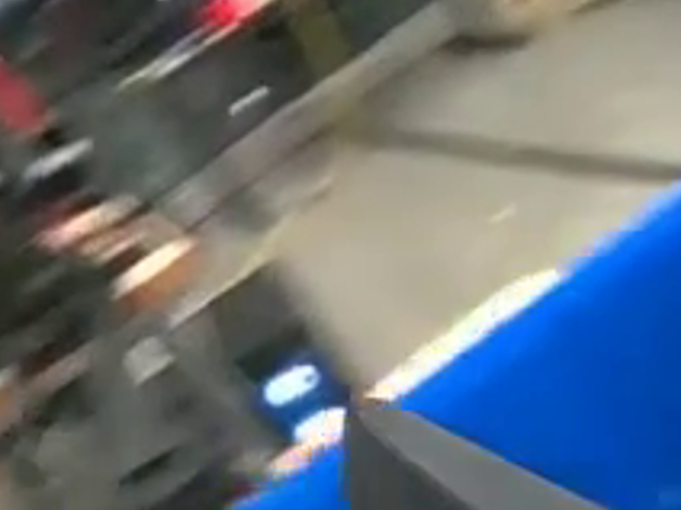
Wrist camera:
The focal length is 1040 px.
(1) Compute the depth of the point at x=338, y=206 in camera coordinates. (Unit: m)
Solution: 4.26 m
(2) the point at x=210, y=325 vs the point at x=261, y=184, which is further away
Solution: the point at x=261, y=184
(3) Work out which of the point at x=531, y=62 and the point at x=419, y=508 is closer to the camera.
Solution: the point at x=419, y=508
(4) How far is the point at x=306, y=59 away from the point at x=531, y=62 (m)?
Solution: 1.06 m
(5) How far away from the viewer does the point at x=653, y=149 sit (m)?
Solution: 3.20 m
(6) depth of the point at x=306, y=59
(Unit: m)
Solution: 4.98 m
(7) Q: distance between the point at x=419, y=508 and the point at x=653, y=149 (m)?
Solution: 3.23 m
